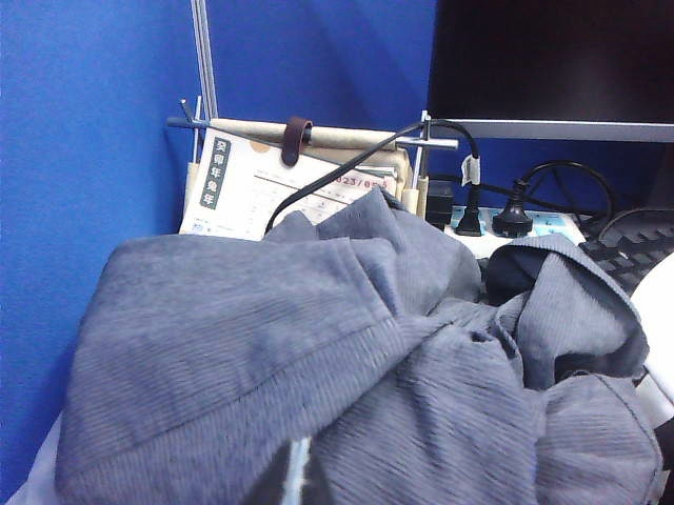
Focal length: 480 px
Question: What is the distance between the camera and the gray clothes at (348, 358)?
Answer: 152 millimetres

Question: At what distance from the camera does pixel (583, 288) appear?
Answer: 234 millimetres

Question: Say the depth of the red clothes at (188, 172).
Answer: not in the image

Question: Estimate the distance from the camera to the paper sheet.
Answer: 402 millimetres

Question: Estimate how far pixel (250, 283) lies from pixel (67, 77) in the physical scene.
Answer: 186 millimetres

